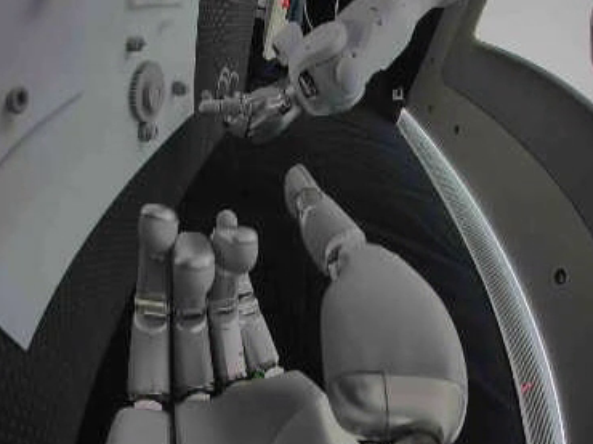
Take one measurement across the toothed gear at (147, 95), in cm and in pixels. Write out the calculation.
Actual span ≈ 6.2 cm
Endpoints: (147, 61), (147, 124)
Span in the image = 124 - 61 = 63 px
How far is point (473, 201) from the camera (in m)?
1.39
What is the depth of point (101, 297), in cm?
21.4
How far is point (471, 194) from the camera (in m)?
1.41
